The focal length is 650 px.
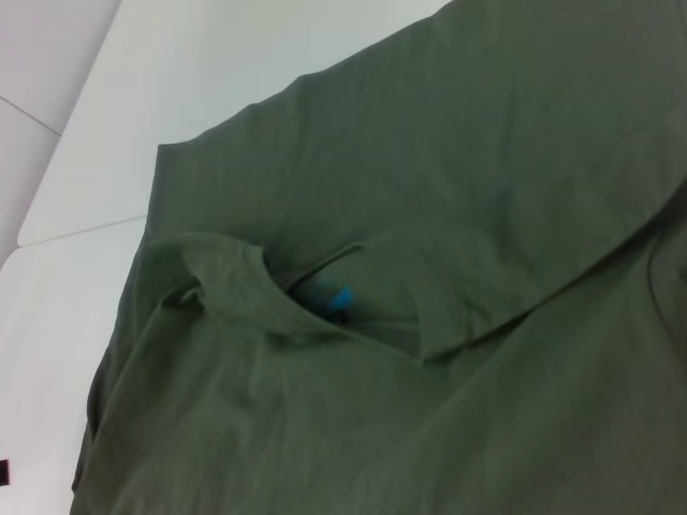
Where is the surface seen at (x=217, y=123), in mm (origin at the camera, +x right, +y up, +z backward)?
(-138, 142, -682)

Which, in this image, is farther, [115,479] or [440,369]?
[115,479]

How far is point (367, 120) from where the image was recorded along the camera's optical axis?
1.704 ft

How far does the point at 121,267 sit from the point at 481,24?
1.384 feet

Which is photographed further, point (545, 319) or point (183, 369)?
point (183, 369)

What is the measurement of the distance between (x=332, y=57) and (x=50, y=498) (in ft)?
1.51

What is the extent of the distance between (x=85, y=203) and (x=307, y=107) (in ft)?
1.21

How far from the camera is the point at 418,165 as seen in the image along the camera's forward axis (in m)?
0.46

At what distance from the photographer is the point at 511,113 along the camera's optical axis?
427 millimetres

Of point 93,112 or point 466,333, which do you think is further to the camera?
point 93,112

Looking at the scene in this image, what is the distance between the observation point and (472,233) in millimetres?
391

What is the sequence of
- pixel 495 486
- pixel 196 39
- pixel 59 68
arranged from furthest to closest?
pixel 59 68, pixel 196 39, pixel 495 486

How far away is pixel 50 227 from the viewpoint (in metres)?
0.84

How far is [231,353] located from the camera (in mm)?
492

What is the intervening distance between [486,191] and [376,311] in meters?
0.10

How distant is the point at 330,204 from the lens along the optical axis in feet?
1.64

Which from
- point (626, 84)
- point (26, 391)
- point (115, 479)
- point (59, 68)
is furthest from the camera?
point (59, 68)

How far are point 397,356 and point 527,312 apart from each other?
82mm

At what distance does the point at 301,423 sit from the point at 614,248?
0.21 metres

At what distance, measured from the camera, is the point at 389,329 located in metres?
0.40

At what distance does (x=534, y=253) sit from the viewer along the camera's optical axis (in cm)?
35.9

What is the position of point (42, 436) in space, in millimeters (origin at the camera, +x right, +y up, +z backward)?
(-291, -167, -621)

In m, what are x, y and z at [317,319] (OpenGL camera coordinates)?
(-0.022, -0.040, -0.440)
